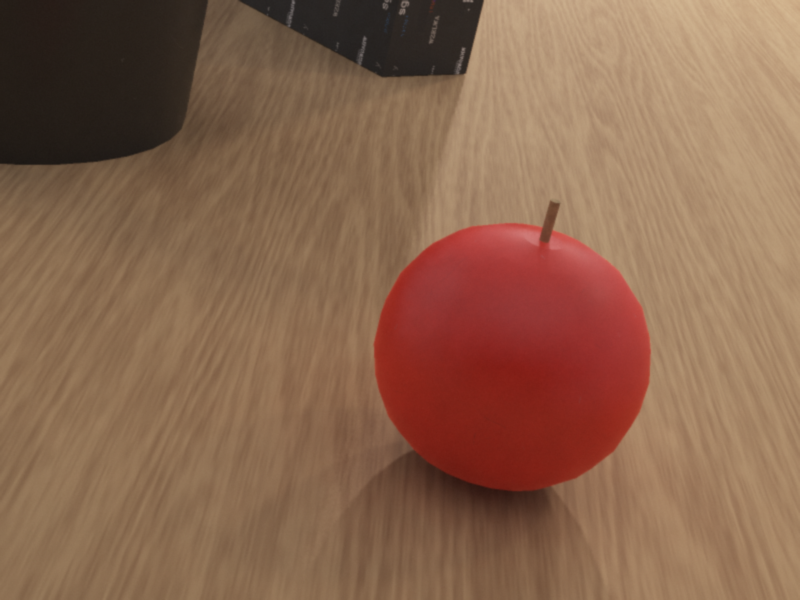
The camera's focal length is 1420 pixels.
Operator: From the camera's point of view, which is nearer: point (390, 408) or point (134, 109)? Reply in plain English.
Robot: Point (390, 408) is the nearer one.
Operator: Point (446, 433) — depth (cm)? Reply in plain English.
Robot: It's about 32.1 cm away.
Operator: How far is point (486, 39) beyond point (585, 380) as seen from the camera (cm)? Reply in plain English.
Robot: 45.4 cm.
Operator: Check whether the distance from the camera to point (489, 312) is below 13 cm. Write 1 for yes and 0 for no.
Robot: 0
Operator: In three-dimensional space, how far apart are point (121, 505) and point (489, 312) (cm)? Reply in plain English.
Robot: ~9.1 cm
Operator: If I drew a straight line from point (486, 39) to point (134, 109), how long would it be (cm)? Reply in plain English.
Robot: It comes to 32.4 cm.
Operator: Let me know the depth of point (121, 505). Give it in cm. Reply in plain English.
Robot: It's roughly 30.6 cm from the lens.
